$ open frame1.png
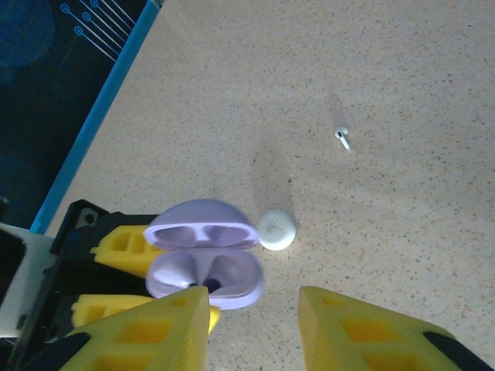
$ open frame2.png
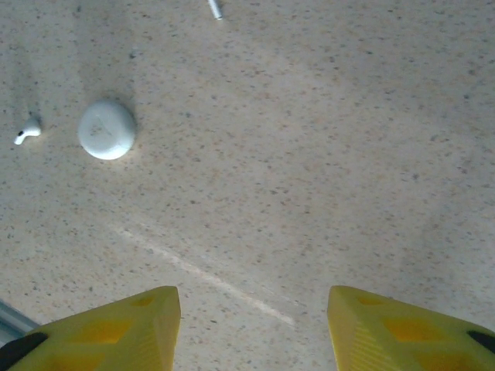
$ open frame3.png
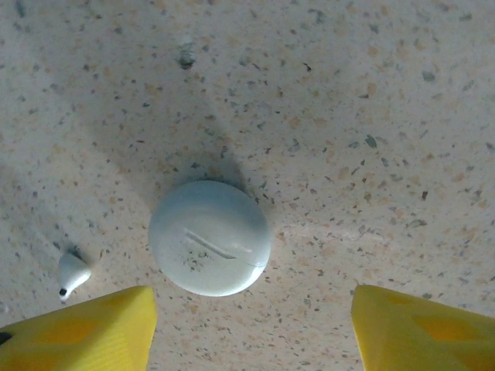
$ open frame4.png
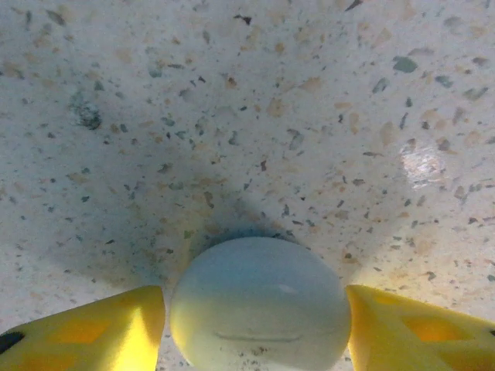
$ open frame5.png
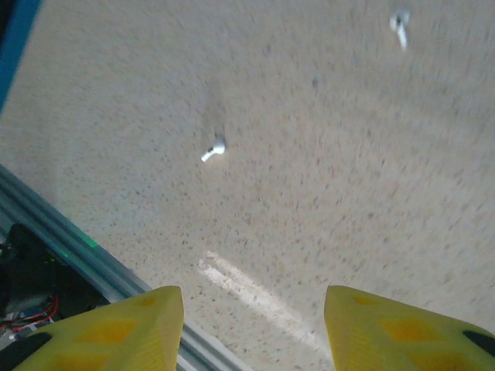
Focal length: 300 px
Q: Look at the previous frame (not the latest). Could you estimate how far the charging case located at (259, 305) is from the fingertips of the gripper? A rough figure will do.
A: 0.02 meters.
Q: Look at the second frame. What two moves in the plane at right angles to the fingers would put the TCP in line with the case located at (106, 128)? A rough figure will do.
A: Left by 0.12 meters, up by 0.01 meters.
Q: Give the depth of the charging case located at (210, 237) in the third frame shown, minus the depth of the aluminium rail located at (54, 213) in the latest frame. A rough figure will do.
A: -0.31 meters.
